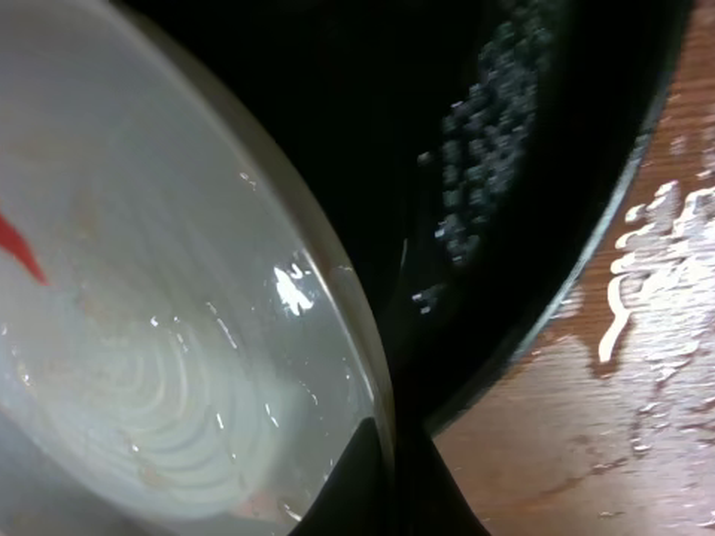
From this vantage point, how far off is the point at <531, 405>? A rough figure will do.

Close to 167 mm.

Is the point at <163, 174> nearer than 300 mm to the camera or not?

Yep

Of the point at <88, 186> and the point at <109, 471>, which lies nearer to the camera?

The point at <88, 186> is closest.

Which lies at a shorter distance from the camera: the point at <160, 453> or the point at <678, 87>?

The point at <678, 87>, I think.

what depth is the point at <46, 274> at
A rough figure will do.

Roughly 150 mm from the viewpoint.

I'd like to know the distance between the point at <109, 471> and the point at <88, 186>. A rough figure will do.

Just about 96 mm.

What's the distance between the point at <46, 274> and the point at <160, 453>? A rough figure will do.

Roughly 65 mm in a straight line.

